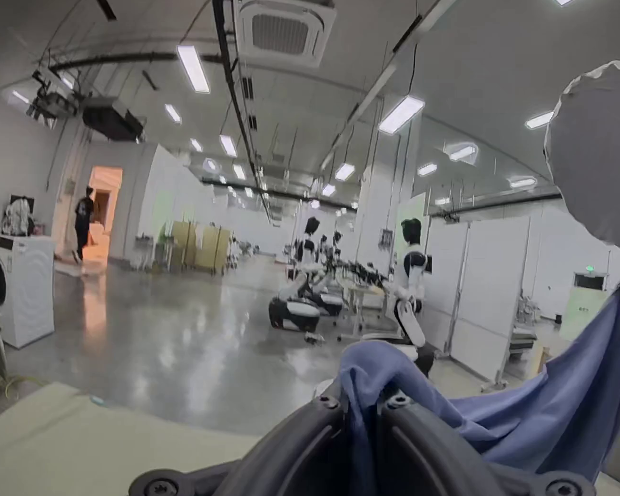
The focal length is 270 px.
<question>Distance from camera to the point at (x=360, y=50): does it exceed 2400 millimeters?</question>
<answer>yep</answer>
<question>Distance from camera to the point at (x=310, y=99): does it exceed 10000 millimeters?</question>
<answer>nope</answer>
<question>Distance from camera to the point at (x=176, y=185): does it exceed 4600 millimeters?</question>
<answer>yep</answer>
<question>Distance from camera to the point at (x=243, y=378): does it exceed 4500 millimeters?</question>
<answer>nope</answer>
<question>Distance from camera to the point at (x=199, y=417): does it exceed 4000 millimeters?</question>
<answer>nope</answer>
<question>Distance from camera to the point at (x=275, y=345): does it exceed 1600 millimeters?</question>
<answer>yep</answer>
